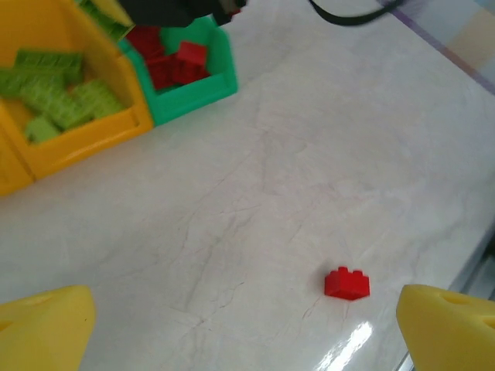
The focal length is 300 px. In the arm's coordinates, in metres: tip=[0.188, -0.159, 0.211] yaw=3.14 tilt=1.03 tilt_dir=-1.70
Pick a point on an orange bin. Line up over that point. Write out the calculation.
Orange bin: at (42, 25)
Going straight down, the gripper lands at: (195, 349)
Offset right in the picture ≈ -0.194 m
Offset up in the picture ≈ 0.304 m
Picture right, in the arm's axes = (cos(yaw), sin(yaw)) = (cos(3.14), sin(3.14)) = (-1.000, 0.002)
Picture up, in the arm's axes = (-sin(yaw), cos(yaw)) = (-0.002, -1.000)
Move = offset right × picture right + offset up × picture up = -0.194 × (-1.000, 0.002) + 0.304 × (-0.002, -1.000) = (0.193, -0.304) m
Target = tip + move = (0.188, -0.159) + (0.193, -0.304) = (0.381, -0.463) m
Length of the move = √(0.193² + (-0.304)²) = 0.360 m
Lined up before the move (within 0.02 m)? 0.360 ≥ 0.02, so no
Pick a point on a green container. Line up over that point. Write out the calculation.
Green container: at (168, 103)
Going straight down, the gripper lands at: (195, 349)
Offset right in the picture ≈ -0.049 m
Offset up in the picture ≈ 0.225 m
Picture right, in the arm's axes = (cos(yaw), sin(yaw)) = (cos(3.14), sin(3.14)) = (-1.000, 0.002)
Picture up, in the arm's axes = (-sin(yaw), cos(yaw)) = (-0.002, -1.000)
Move = offset right × picture right + offset up × picture up = -0.049 × (-1.000, 0.002) + 0.225 × (-0.002, -1.000) = (0.049, -0.225) m
Target = tip + move = (0.188, -0.159) + (0.049, -0.225) = (0.237, -0.384) m
Length of the move = √(0.049² + (-0.225)²) = 0.230 m
Lined up before the move (within 0.02 m)? 0.230 ≥ 0.02, so no
